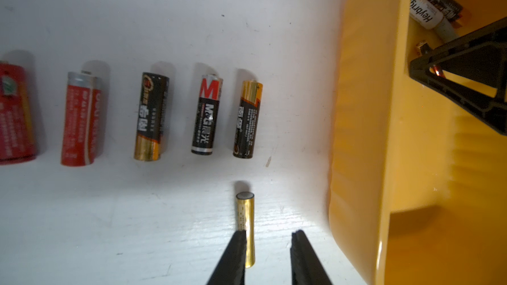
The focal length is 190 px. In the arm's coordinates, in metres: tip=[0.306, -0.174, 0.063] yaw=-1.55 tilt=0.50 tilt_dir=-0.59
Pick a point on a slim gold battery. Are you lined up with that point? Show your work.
Slim gold battery: pixel (245, 216)
Spot straight below the gripper: (253, 204)
Gap right in the image ≈ -0.006 m
Gap up in the image ≈ -0.008 m
Image right, in the arm's axes = (cos(yaw), sin(yaw)) = (cos(-1.55), sin(-1.55)) = (0.021, -1.000)
Image up, in the arm's axes = (-sin(yaw), cos(yaw)) = (1.000, 0.021)
Move = gap right · image right + gap up · image up = -0.006 · (0.021, -1.000) + (-0.008) · (1.000, 0.021) = (-0.008, 0.006) m
Target = tip + move = (0.306, -0.174) + (-0.008, 0.006) = (0.298, -0.168) m
Length of the move = √((-0.008)² + 0.006²) = 0.010 m
Lined up (within 0.02 m)? 0.010 < 0.02, so yes
